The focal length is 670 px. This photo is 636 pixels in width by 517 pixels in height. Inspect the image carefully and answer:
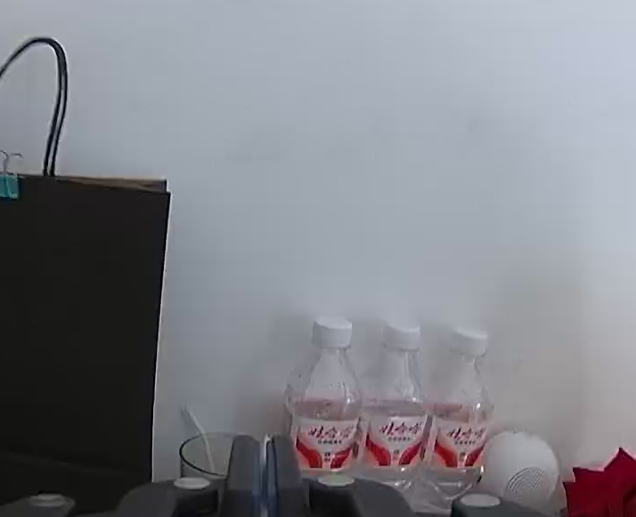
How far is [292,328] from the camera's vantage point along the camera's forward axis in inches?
22.57

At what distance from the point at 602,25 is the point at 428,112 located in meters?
0.214

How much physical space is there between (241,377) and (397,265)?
168mm

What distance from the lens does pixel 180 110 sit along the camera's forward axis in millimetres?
525

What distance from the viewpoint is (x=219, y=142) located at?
536 mm

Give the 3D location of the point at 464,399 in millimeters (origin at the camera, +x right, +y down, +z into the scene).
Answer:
(129, 122, 562)

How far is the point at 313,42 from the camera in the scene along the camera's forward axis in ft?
1.765

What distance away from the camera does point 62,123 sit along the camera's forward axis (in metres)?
0.506

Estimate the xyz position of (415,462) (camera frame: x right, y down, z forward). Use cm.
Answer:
(8.7, 17.6, 55.9)

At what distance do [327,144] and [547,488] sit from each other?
37.1cm

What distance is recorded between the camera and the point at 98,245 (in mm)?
422

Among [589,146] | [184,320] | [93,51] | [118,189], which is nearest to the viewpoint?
[118,189]

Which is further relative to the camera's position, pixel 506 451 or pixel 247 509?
pixel 506 451

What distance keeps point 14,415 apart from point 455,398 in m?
0.361

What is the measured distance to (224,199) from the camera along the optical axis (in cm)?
54.4

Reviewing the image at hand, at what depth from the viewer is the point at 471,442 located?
56.4 centimetres

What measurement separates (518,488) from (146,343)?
36.2 cm

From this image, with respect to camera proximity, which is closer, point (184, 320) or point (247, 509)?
point (247, 509)

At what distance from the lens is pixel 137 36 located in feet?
1.668

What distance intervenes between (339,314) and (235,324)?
9.1cm

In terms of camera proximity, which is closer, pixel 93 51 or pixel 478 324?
pixel 93 51

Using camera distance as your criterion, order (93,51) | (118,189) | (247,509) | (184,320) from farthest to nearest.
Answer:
(184,320), (93,51), (118,189), (247,509)

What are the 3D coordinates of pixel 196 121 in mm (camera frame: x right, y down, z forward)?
(-98, -112, 529)
